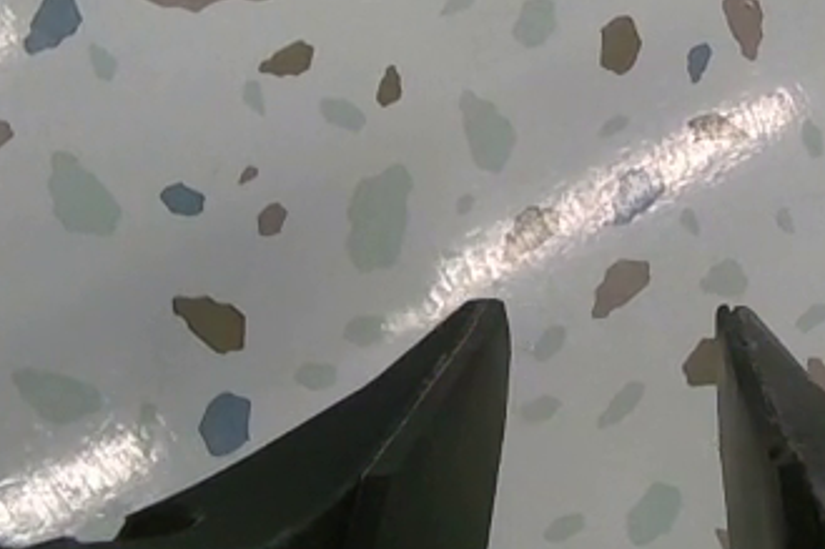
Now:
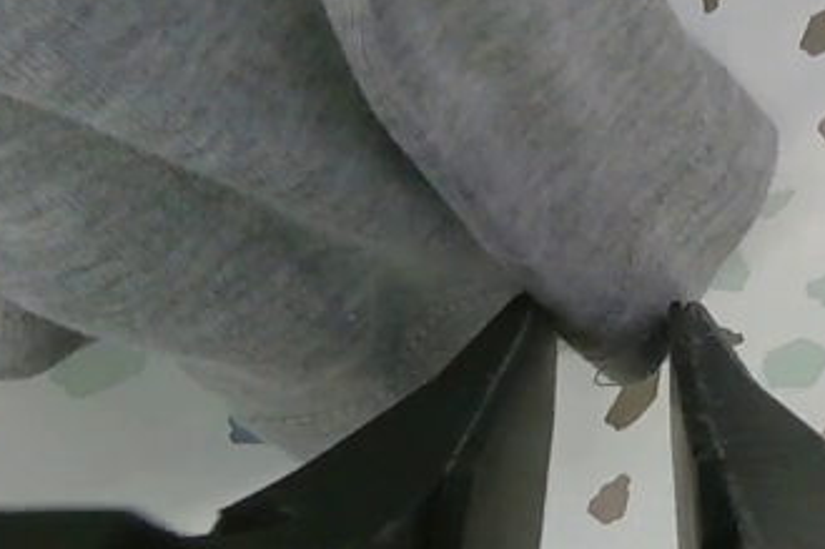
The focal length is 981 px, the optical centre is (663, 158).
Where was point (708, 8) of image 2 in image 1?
out of view
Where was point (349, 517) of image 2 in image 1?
on the gripper
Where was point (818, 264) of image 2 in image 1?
out of view
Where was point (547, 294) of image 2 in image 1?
moved
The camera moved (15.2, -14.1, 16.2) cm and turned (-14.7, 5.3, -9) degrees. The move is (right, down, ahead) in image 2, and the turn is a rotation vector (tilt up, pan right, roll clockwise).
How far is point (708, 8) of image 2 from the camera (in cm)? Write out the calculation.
In image 1: out of view, so can't triangulate
Depth by eye ≈ 15.9 cm
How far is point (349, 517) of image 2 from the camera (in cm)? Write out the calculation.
In image 1: it moves with the camera, so can't triangulate
Depth by eye ≈ 7.1 cm
